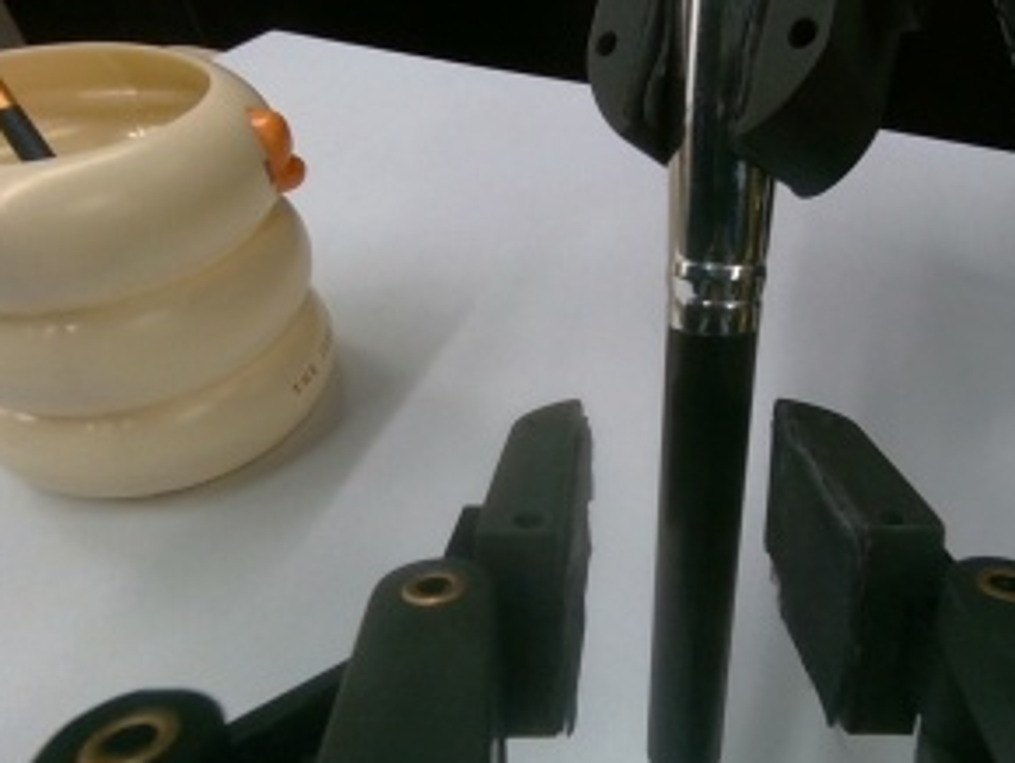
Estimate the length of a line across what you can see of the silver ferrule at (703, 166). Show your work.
True size ≈ 1.0 cm
Opposite edges: (670, 166), (754, 166)
Size in pixels = 754 - 670 = 84 px
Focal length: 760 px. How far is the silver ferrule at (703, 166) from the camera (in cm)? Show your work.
Depth = focal length * true size / size in pixels = 760 * 1.0 / 84 = 9.0 cm
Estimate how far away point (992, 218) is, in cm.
36.4
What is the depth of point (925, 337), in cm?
29.3
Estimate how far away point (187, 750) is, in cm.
5.5
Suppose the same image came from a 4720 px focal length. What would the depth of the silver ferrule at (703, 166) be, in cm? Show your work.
Depth = focal length * true size / size in pixels = 4720 * 1.0 / 84 = 56.2 cm
